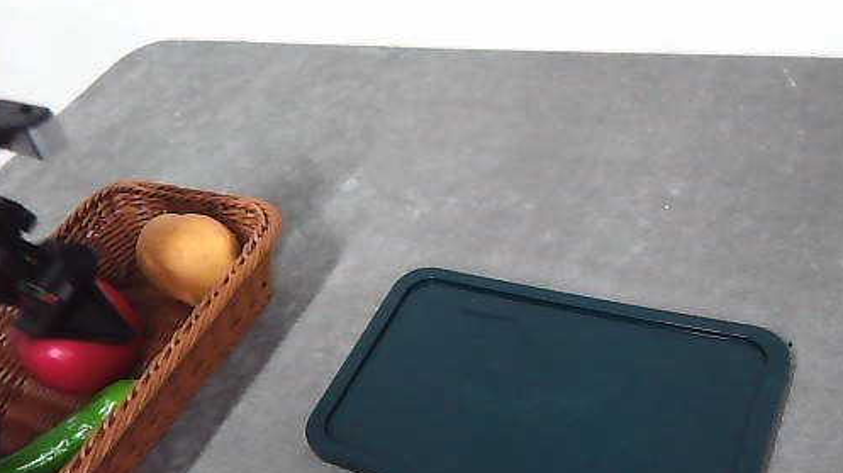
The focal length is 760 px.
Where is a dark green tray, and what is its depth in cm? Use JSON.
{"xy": [601, 426], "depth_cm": 44.5}
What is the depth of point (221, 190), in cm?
70.5
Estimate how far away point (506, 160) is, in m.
0.629
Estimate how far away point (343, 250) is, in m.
0.608
